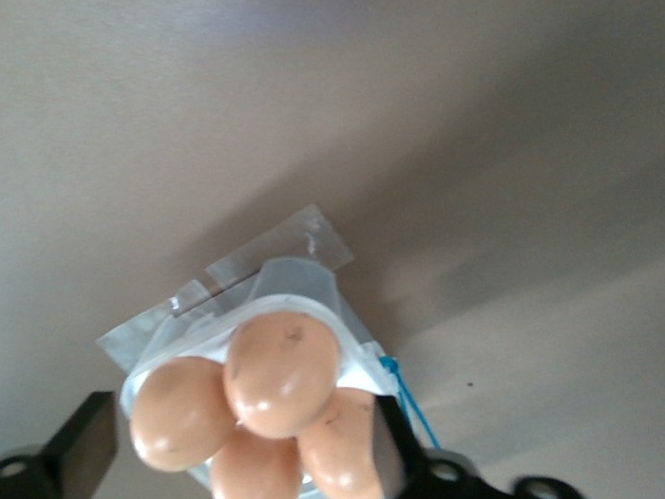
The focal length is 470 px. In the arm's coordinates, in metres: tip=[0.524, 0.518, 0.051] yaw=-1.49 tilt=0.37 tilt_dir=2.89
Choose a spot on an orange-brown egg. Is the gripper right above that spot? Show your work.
Orange-brown egg: at (255, 471)
Where the gripper would land: (247, 408)
Offset right in the picture ≈ 0.003 m
Offset up in the picture ≈ -0.028 m
Picture right, in the arm's axes = (cos(yaw), sin(yaw)) = (cos(-1.49), sin(-1.49)) = (0.081, -0.997)
Picture up, in the arm's axes = (-sin(yaw), cos(yaw)) = (0.997, 0.081)
Move = offset right · picture right + offset up · picture up = 0.003 · (0.081, -0.997) + (-0.028) · (0.997, 0.081) = (-0.028, -0.005) m
Goal = tip + move = (0.524, 0.518) + (-0.028, -0.005) = (0.496, 0.513) m
Length of the move = √((-0.028)² + (-0.005)²) = 0.028 m
Lined up (within 0.02 m)? 0.028 ≥ 0.02, so no
